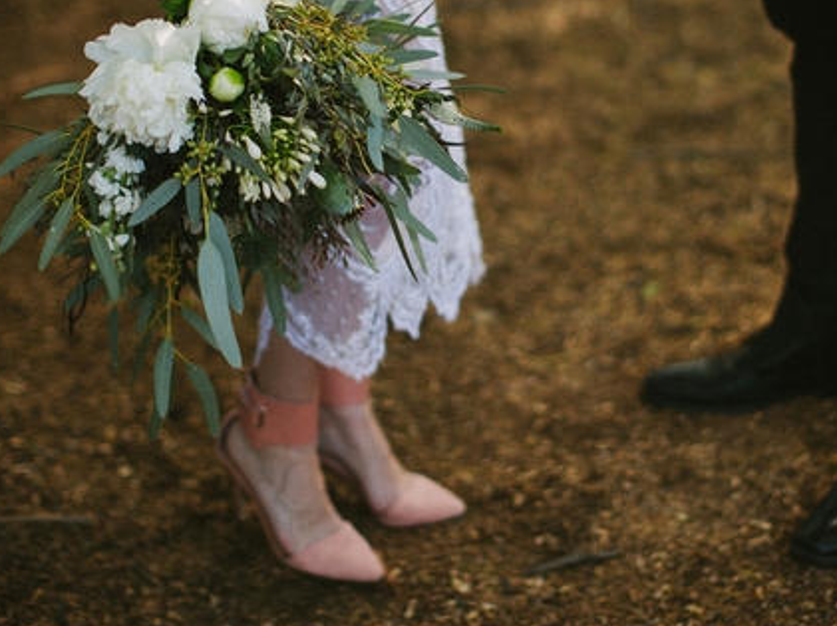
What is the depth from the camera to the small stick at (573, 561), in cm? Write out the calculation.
Edge pixels: (525, 572), (619, 551)
True span across the view ≈ 16.5 cm
Apparent span = √((619 − 525)² + (572 − 551)²) = 96 px
Focal length ≈ 1130 px
Distance from the camera = focal length × true span ÷ apparent span = 1130 × 16.5 ÷ 96 = 194.2 cm
